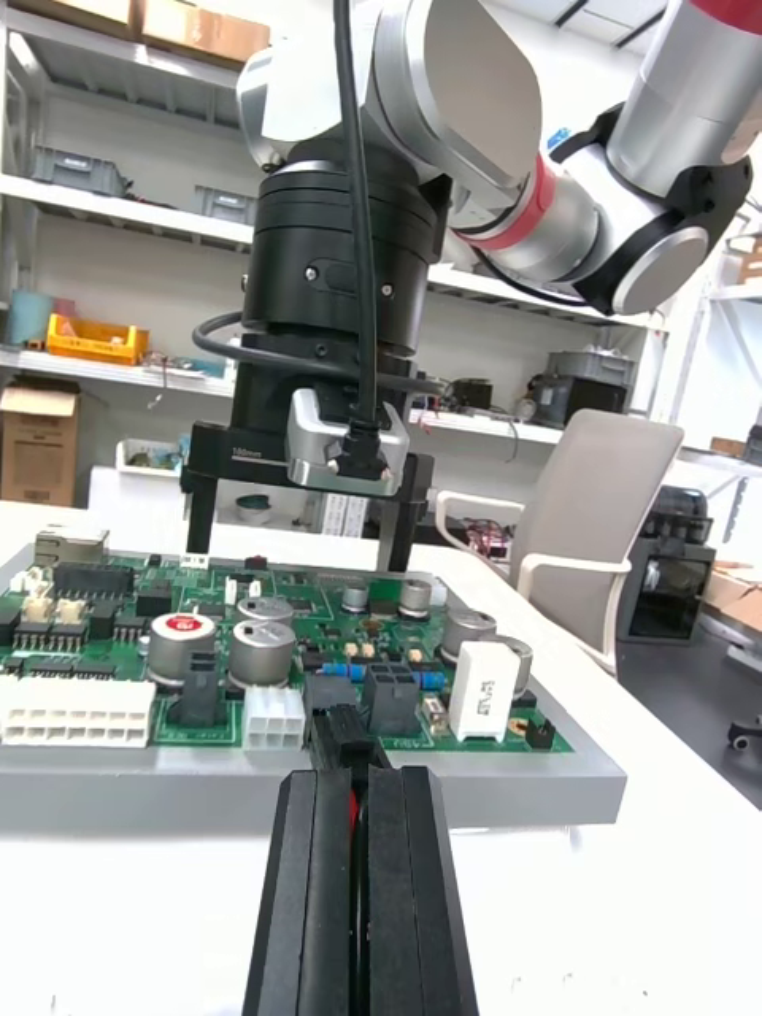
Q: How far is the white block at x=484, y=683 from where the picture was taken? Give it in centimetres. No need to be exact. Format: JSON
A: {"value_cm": 18}
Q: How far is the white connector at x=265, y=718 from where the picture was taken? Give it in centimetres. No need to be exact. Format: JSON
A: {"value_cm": 16}
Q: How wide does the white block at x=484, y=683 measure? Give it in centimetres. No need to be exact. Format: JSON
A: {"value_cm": 2}
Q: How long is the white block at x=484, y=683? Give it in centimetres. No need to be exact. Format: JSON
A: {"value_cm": 3}
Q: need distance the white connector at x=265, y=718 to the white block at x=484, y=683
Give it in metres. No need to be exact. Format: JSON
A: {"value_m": 0.06}
